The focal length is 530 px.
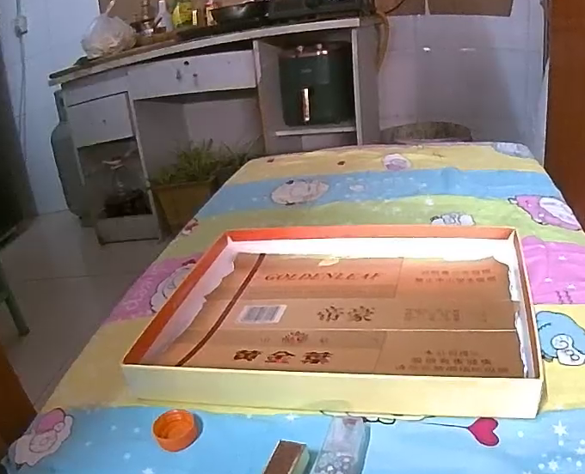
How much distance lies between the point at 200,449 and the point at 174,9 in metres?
2.213

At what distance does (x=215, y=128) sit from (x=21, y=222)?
1.471 metres

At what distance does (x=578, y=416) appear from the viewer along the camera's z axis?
0.292 m

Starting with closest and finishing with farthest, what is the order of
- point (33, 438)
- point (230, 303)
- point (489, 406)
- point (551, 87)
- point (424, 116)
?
point (489, 406)
point (33, 438)
point (230, 303)
point (551, 87)
point (424, 116)

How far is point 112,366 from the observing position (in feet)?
1.440

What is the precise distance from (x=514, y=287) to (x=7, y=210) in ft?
9.652

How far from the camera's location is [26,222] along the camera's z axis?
282.3 centimetres

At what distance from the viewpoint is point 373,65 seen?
180.3 cm

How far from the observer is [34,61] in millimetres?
2509

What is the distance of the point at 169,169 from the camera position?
2091 mm

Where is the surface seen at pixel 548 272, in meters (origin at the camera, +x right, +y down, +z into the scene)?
(0.240, 0.028, 0.459)

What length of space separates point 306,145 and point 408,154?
1.061 metres

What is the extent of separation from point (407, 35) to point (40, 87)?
6.194 ft

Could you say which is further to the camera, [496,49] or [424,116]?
[424,116]

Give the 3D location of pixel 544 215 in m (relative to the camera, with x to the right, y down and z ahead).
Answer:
(0.293, -0.035, 0.577)

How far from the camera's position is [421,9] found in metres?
1.940

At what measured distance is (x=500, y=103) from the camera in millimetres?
2001

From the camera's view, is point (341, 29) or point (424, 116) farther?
point (424, 116)

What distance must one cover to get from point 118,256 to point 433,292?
184.7 cm

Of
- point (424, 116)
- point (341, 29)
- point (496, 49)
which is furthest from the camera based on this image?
point (424, 116)

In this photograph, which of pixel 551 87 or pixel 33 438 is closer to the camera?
pixel 33 438

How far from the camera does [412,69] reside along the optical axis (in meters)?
2.051

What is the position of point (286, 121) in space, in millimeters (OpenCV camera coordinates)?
(-36, -416, 1880)
